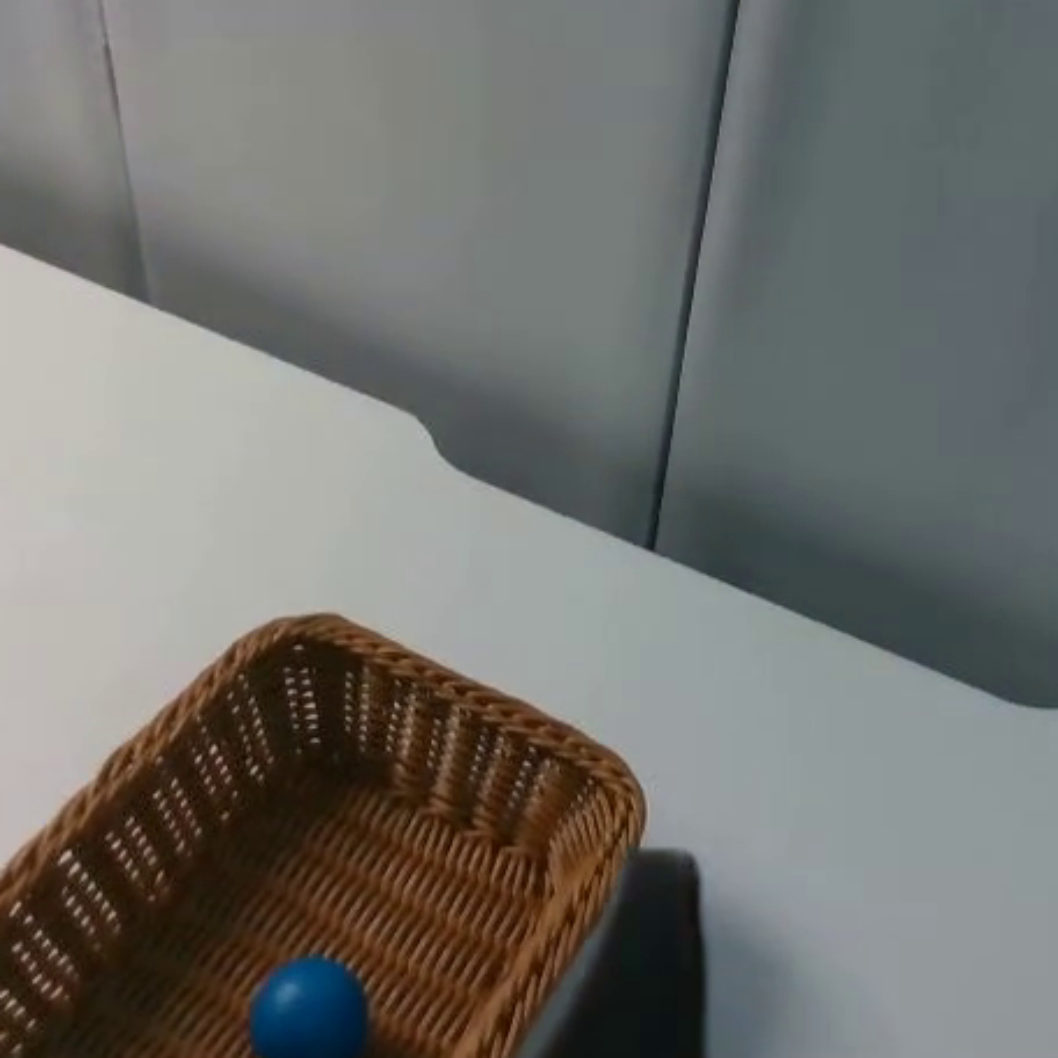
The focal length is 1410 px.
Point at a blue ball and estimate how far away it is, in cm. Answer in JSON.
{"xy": [312, 1001], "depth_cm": 51.9}
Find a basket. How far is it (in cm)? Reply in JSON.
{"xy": [337, 799], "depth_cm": 63.2}
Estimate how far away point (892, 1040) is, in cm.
58.5
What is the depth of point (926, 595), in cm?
78.9
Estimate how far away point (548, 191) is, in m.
0.751
